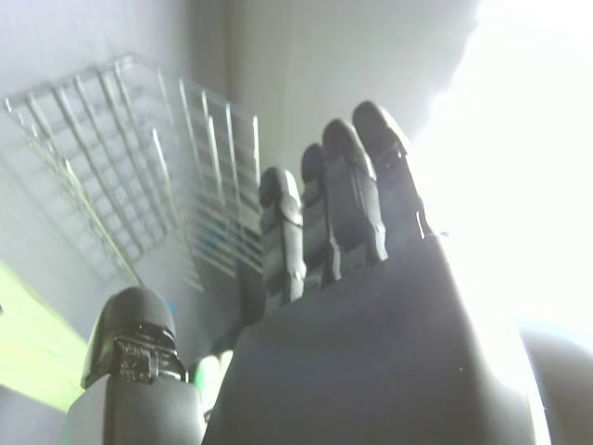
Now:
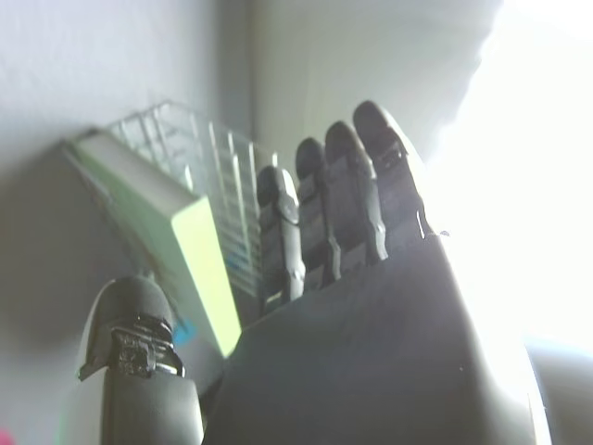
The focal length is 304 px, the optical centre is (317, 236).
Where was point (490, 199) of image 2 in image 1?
[478, 174]
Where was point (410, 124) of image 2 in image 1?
[401, 91]
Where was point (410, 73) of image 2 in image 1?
[403, 33]
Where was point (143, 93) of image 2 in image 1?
[101, 43]
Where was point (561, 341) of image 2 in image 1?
[535, 315]
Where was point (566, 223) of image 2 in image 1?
[551, 200]
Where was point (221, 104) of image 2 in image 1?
[194, 61]
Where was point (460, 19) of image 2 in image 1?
out of view
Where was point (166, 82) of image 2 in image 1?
[128, 31]
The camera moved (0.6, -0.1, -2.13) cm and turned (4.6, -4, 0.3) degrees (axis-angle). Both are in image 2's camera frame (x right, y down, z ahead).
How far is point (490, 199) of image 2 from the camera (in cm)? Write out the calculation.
Match in image 1: (478, 174)
Lens distortion: small
Without the rotation = (478, 174) rotated by (-4.6, 4, -0.3) degrees = (504, 196)
Disparity in x = 504 - 490 = 14 px
Pixels from centre = 504 - 317 = 187 px
Depth = (focal length * move right - pixels from centre * move ahead) / disparity = (304 * 0.6 - 187 * (-2.13)) / 14 = (182.4 - (-398.31)) / 14 = 580.71 / 14 = 41.5 cm
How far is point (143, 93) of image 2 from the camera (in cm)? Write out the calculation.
Match in image 1: (101, 43)
Lens distortion: small
Without the rotation = (101, 43) rotated by (-4.6, 4, -0.3) degrees = (139, 84)
Disparity in y = 84 - 93 = -9 px, too small to triangulate
Estimated depth: about 31.2 cm
